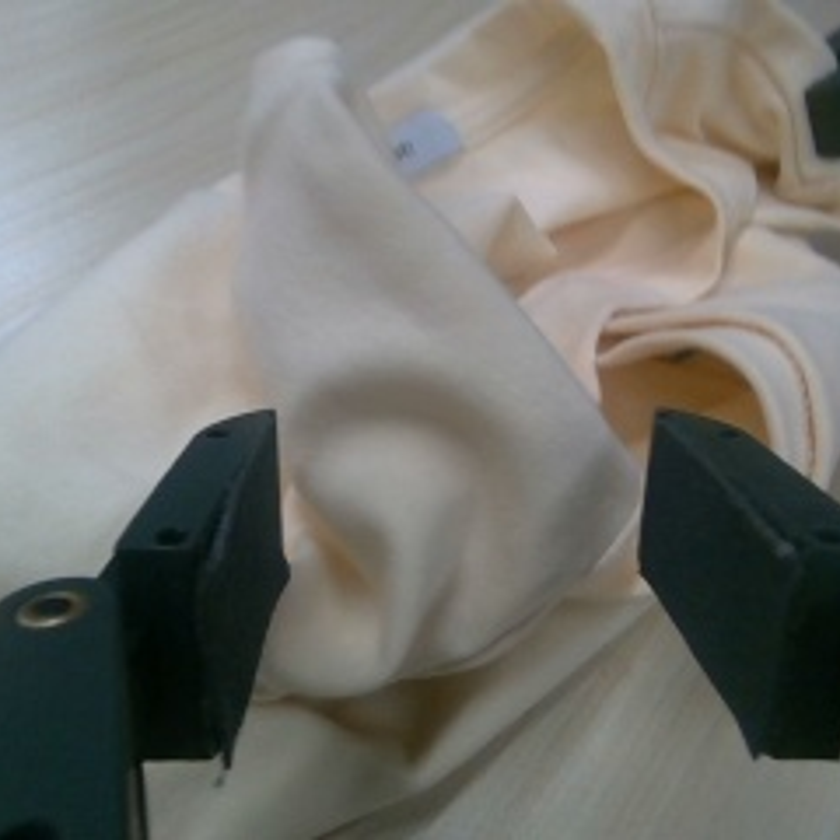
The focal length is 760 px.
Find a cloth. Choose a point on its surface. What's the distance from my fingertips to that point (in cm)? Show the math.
Where the fingertips would meet: at (453, 470), depth ≈ 11.4 cm
Cloth: at (467, 299), depth ≈ 10.2 cm
Ahead = object depth - fingertip depth = 10.2 - 11.4 = -1.2 cm
Right of the fingertips ≈ 0.1 cm
Down from the fingertips ≈ -2.4 cm
Distance = sqrt(ahead^2 + right^2 + down^2) = sqrt((-1.2)^2 + 0.1^2 + (-2.4)^2) = 2.7 cm
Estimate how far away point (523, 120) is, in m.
0.202
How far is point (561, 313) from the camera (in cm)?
17.4
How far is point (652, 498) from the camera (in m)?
0.096
